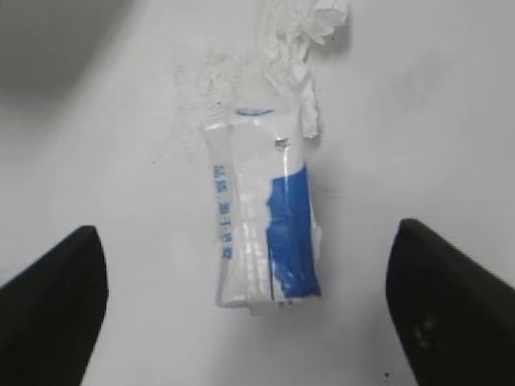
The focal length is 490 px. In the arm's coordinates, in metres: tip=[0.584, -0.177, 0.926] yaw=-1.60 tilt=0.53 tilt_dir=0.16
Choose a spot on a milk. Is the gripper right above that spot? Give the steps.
Milk: at (262, 230)
Spot straight below the gripper: (259, 251)
Gap right in the image ~ 0.001 m
Gap up in the image ~ 0.006 m
Image right, in the arm's axes = (cos(yaw), sin(yaw)) = (cos(-1.60), sin(-1.60)) = (-0.029, -1.000)
Image up, in the arm's axes = (-sin(yaw), cos(yaw)) = (1.000, -0.029)
Move = gap right * image right + gap up * image up = 0.001 * (-0.029, -1.000) + 0.006 * (1.000, -0.029) = (0.006, -0.001) m
New position = tip + move = (0.584, -0.177) + (0.006, -0.001) = (0.590, -0.178) m
Length of the move = sqrt(0.006**2 + (-0.001)**2) = 0.006 m
Lined up (within 0.02 m)? 0.006 < 0.02, so yes
